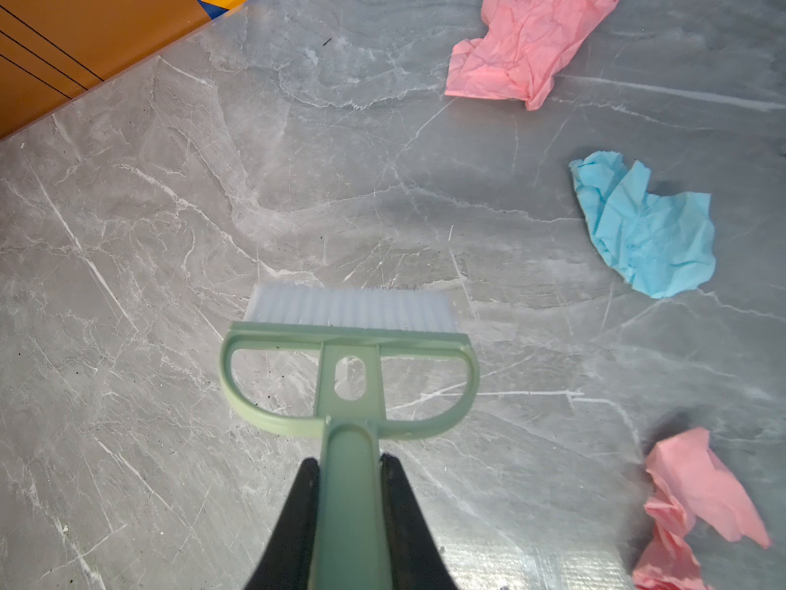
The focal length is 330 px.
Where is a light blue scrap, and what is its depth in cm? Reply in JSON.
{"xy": [651, 232], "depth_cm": 19.7}
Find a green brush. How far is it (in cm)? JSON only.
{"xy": [366, 324], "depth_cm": 13.6}
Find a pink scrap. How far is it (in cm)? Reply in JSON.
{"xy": [507, 64], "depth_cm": 23.6}
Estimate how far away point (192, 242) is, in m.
0.34
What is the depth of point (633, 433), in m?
0.19
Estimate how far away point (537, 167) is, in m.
0.23
